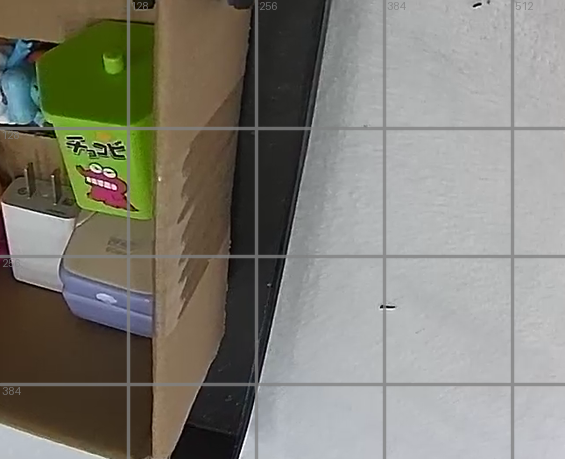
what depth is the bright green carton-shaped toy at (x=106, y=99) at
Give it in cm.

19.1 centimeters.

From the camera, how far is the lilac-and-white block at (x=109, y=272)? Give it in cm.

23.4 centimeters.

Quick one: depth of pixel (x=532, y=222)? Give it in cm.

25.8 centimeters.

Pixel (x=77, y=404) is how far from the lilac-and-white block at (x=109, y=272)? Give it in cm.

5.5 centimeters.

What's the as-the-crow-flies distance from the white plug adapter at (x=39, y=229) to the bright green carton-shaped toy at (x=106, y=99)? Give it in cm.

9.3 centimeters.

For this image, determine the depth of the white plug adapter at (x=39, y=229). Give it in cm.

26.0 centimeters.

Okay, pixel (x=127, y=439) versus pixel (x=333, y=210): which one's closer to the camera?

Pixel (x=127, y=439).

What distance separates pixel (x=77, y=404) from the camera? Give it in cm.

24.0 centimeters.

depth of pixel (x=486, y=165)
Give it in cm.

24.6 centimeters.

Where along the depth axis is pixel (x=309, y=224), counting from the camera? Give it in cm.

27.5 centimeters.

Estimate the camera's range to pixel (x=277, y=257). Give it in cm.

27.9 centimeters.

